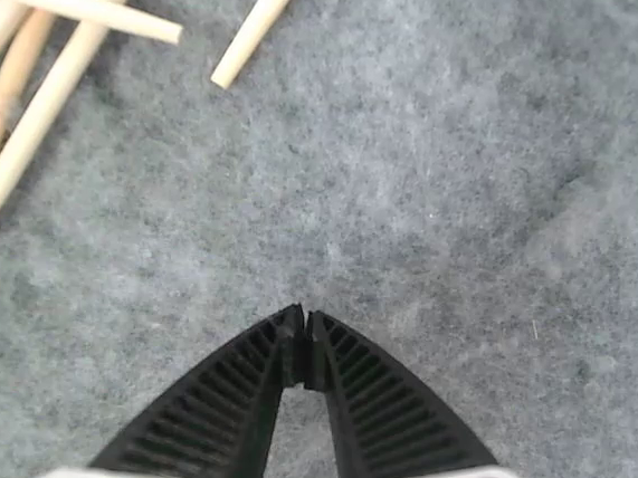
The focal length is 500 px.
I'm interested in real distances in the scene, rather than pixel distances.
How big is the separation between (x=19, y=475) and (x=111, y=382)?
0.110 ft

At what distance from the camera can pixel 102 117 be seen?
0.411 ft

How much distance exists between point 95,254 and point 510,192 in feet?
0.363

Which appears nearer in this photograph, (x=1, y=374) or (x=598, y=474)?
(x=1, y=374)

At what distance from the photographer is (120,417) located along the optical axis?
0.438ft

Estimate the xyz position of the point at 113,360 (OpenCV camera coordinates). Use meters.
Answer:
(-0.052, 0.031, 0.132)

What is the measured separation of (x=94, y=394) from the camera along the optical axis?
0.434 feet

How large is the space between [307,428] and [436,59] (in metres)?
0.105

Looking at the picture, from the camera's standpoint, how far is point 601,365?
14.6 cm

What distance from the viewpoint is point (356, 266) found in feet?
0.447

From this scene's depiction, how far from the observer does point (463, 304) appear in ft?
0.460

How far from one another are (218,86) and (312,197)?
3.6 cm

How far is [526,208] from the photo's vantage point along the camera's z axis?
140 mm

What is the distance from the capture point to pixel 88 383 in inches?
5.19

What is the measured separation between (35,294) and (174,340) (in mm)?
35

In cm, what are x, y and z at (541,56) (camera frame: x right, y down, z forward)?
(6.1, -5.0, 13.6)

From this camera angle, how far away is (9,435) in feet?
0.429

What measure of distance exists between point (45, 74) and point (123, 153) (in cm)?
2.4

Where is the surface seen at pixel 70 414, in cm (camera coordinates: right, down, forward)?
(-6.3, 4.5, 13.2)
